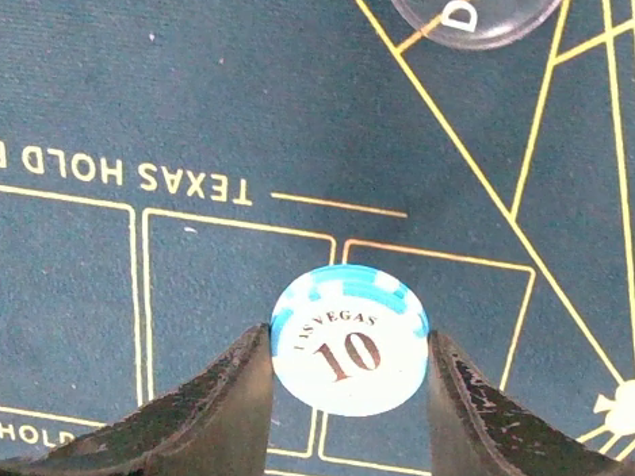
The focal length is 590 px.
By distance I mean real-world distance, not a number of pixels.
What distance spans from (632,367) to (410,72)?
12.1 cm

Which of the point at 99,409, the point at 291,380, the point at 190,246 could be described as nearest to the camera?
the point at 291,380

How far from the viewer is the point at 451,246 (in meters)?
0.177

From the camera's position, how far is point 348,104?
166mm

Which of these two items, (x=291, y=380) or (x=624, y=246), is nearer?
(x=291, y=380)

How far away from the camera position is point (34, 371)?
217 mm

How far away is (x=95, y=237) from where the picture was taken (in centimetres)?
19.3

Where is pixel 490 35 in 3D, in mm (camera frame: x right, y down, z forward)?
(46, -53, 153)

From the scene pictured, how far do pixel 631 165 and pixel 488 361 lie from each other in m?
0.076

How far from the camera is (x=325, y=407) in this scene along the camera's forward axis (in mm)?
147

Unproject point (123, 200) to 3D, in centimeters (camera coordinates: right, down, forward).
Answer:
(-5.9, -1.1, 18.7)

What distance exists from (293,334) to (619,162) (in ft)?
0.342

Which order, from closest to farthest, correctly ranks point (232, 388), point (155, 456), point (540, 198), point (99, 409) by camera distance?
point (155, 456), point (232, 388), point (540, 198), point (99, 409)

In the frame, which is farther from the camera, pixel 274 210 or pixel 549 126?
pixel 274 210

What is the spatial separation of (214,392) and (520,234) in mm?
111

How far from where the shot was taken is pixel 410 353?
0.138 meters

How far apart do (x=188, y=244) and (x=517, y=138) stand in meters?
0.105

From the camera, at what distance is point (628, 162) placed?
16.0 cm

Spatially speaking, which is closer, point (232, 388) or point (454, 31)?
point (232, 388)

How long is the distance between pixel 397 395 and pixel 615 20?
11.2 centimetres

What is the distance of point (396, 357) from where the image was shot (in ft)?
0.454

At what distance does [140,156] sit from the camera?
181 mm

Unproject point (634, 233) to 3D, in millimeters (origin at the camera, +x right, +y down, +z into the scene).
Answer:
(95, -2, 167)
